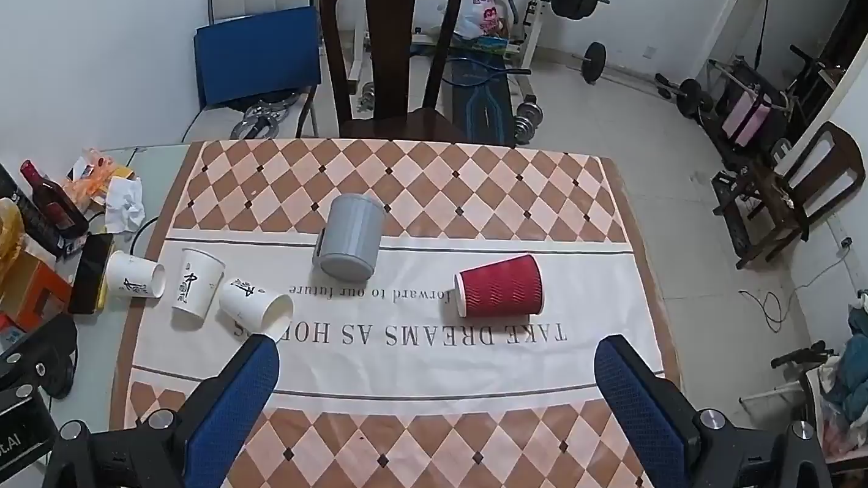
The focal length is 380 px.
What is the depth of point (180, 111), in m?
1.005
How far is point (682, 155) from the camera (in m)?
2.042
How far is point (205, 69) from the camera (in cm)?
105.5
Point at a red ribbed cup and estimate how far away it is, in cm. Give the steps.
Location: (502, 288)
Edge pixels: (456, 292), (542, 283)
Apparent size = sqrt((542 - 456)^2 + (292 - 283)^2) = 86 px
Real size ≈ 11.3 cm
Depth = focal length * real size / apparent size = 380 * 11.3 / 86 = 49.9 cm
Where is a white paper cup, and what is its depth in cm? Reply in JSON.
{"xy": [134, 277], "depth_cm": 42.5}
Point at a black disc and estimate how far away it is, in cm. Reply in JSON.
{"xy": [594, 60], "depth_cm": 222.4}
